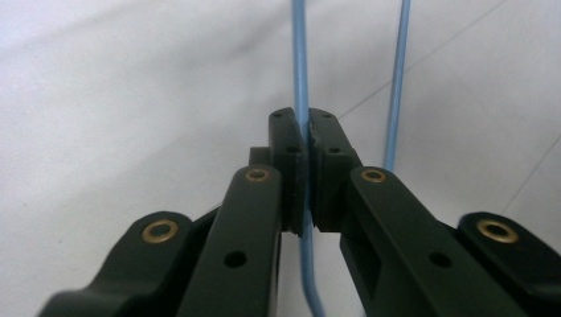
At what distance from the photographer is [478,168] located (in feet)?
0.522

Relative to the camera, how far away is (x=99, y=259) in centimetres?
10.1

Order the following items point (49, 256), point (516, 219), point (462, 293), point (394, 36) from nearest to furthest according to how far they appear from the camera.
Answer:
point (462, 293), point (49, 256), point (516, 219), point (394, 36)

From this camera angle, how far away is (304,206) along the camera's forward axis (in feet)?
0.309

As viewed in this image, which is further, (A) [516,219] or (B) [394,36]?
(B) [394,36]

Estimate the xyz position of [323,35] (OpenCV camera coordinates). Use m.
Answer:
(0.024, -0.070, 0.161)

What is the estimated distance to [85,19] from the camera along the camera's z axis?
128 millimetres

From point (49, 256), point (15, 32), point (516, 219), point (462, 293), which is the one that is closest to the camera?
point (462, 293)

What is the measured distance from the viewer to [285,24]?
15.7 cm

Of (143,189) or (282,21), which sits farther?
(282,21)

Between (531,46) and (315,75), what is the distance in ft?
0.587

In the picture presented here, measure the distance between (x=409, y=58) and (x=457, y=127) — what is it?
0.050 meters

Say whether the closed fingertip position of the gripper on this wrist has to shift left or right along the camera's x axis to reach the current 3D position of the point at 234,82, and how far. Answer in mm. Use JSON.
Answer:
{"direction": "left", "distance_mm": 27}

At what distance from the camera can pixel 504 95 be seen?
7.26 inches

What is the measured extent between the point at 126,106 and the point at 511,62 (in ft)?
0.793

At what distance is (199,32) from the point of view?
14.1cm

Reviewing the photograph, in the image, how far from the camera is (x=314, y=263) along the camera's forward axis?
4.70 inches

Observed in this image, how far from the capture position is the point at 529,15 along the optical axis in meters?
0.221

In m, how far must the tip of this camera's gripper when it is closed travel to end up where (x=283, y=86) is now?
0.048

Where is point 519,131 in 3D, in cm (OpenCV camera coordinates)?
(14.9, -1.7, 17.7)

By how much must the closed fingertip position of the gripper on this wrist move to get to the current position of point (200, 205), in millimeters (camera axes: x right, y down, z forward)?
(-37, 23, 8)

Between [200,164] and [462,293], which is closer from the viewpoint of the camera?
[462,293]

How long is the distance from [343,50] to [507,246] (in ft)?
0.426

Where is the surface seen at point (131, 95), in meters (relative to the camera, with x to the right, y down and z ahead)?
(-0.064, -0.027, 0.123)

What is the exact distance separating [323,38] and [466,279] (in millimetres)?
142

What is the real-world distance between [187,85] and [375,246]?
106mm

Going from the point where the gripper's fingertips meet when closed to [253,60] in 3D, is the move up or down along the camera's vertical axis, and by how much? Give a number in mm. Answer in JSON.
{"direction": "up", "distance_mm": 45}
